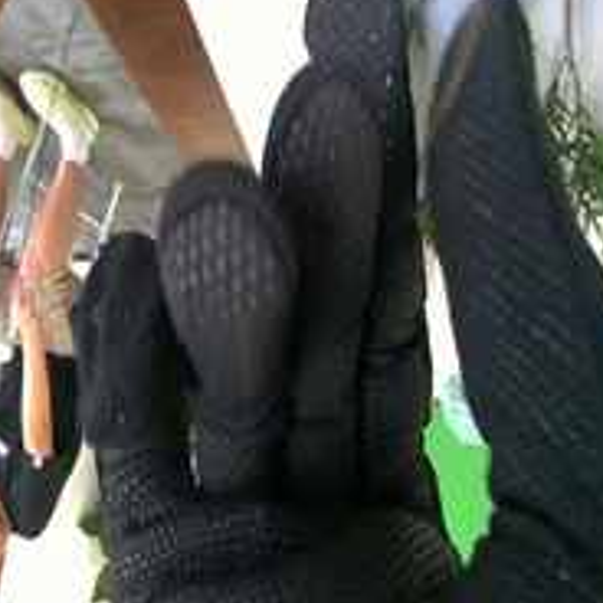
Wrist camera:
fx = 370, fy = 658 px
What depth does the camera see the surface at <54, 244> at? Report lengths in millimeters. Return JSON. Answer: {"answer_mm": 1324}
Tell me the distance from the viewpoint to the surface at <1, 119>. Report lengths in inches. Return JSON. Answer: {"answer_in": 57.2}
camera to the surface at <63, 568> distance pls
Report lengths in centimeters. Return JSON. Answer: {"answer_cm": 247.4}
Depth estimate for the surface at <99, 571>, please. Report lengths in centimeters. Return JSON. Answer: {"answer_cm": 270.2}
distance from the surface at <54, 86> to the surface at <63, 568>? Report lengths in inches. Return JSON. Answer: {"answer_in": 77.8}
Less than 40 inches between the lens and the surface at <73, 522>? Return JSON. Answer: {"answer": false}
